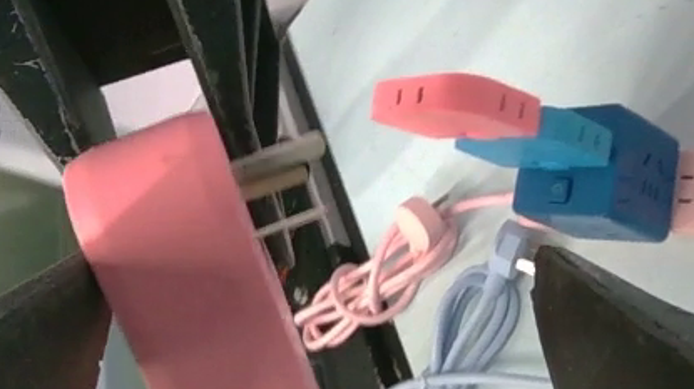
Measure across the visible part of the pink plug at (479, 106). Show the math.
Physical span ≈ 7.0 cm
Edges: (373, 103), (539, 108)
Span in the image = sqrt((539 - 373)^2 + (108 - 103)^2) = 166 px
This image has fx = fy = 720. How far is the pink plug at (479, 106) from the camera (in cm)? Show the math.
Distance = focal length * physical span / span in the image = 720 * 7.0 / 166 = 30.4 cm
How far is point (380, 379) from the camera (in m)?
0.557
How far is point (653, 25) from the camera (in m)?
0.454
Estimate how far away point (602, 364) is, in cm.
11.1
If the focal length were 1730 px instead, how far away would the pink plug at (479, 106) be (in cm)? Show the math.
Distance = focal length * physical span / span in the image = 1730 * 7.0 / 166 = 73.0 cm
